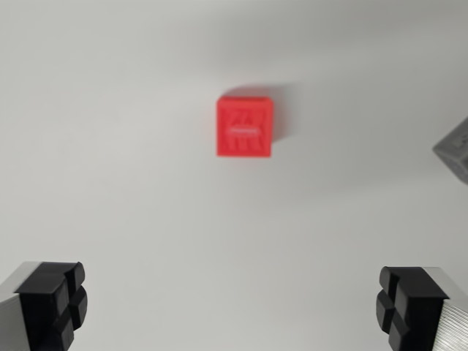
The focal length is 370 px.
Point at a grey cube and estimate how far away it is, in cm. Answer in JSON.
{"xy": [452, 149], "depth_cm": 38.2}
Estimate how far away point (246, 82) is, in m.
0.394
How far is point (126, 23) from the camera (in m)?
0.379
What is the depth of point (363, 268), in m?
0.455
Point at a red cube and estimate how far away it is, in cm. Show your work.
Pixel: (244, 117)
Edges: (217, 126), (272, 127)
Span in the image = √((272 − 217)² + (127 − 126)²) = 55 px
True span ≈ 5.3 cm
Depth = focal length × true span / span in the image = 370 × 5.3 / 55 = 35.7 cm
